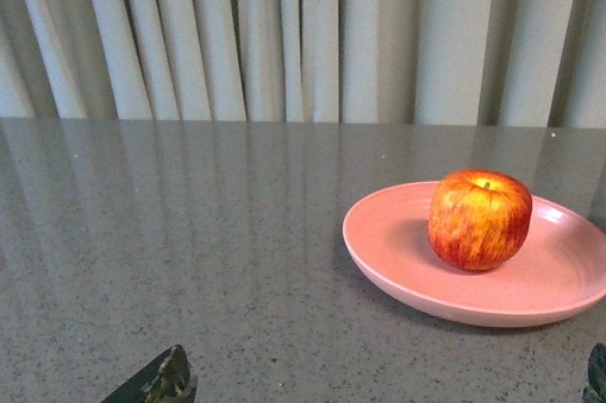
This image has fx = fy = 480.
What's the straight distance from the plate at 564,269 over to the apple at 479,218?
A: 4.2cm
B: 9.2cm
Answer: B
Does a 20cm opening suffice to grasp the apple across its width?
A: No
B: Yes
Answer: B
